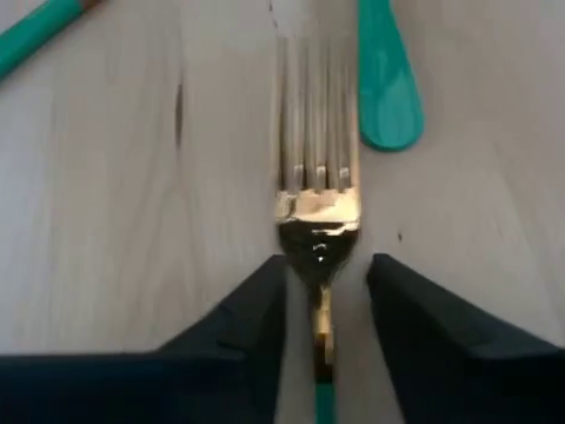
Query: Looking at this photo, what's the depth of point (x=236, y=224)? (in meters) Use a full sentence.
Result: The camera is separated from point (x=236, y=224) by 0.10 meters.
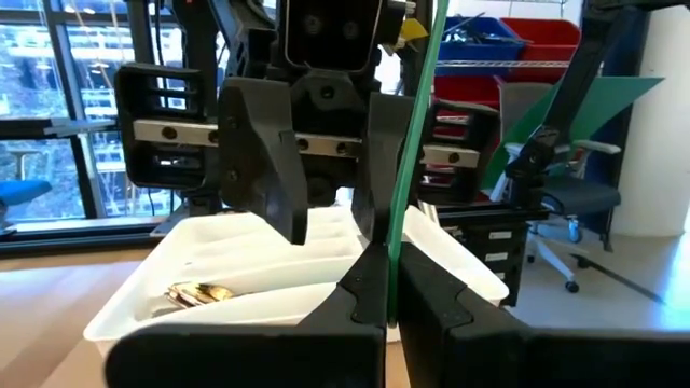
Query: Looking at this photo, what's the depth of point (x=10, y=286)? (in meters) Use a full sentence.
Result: The camera is separated from point (x=10, y=286) by 0.46 meters.
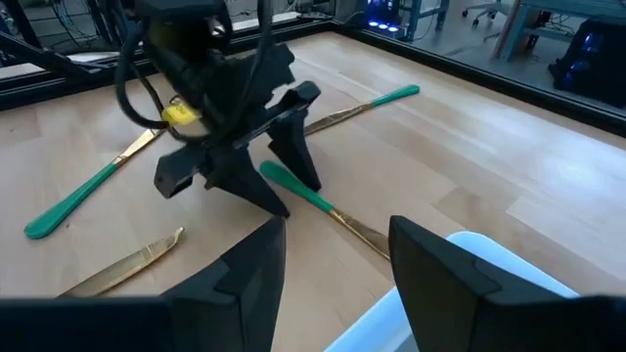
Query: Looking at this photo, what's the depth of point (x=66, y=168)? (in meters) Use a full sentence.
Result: The camera is separated from point (x=66, y=168) by 0.35 meters.
